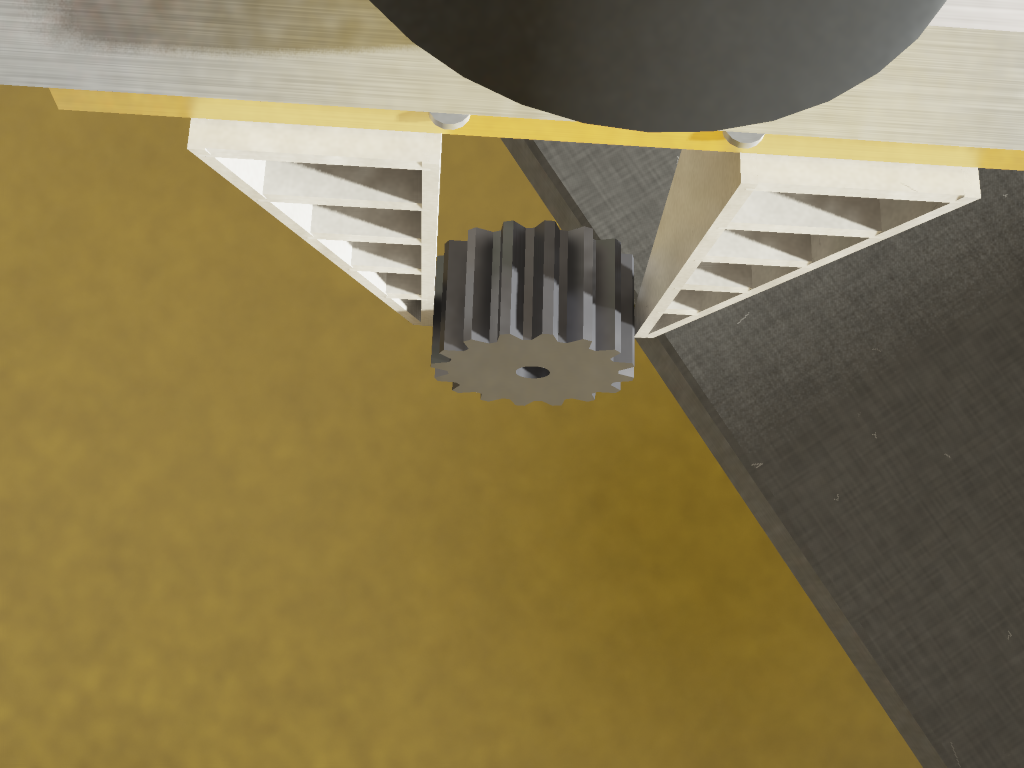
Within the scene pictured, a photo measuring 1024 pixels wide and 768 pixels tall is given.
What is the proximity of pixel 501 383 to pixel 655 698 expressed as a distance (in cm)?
109.3

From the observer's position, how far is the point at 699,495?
1315 millimetres

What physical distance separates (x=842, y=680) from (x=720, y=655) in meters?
0.121

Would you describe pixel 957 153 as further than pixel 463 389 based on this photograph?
No

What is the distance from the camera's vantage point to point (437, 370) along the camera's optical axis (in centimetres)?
23.3

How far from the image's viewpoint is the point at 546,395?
0.240m

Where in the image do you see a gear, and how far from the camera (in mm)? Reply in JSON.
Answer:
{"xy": [534, 314], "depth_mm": 216}

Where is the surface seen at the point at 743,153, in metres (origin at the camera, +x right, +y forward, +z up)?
(0.028, 0.157, 0.028)

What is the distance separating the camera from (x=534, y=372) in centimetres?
23.3

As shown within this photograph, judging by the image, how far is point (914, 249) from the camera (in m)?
0.394

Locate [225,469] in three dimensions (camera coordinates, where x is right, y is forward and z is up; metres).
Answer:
(-0.287, 1.314, -0.086)

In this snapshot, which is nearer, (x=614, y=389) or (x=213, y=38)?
(x=213, y=38)

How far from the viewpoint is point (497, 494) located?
1313 millimetres

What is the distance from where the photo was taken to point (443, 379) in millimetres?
234

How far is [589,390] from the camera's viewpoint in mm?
237

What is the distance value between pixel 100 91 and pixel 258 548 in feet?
3.890

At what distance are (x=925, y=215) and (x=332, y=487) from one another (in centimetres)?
117.8
